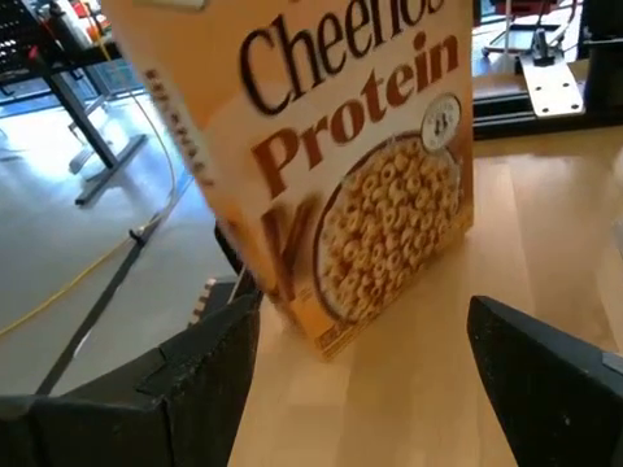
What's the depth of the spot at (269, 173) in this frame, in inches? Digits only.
9.0

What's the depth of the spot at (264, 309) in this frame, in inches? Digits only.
15.6

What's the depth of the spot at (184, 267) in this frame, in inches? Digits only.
73.2

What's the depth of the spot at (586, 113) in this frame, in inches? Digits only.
17.7

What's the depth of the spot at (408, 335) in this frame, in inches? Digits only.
13.2

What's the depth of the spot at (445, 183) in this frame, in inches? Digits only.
13.5

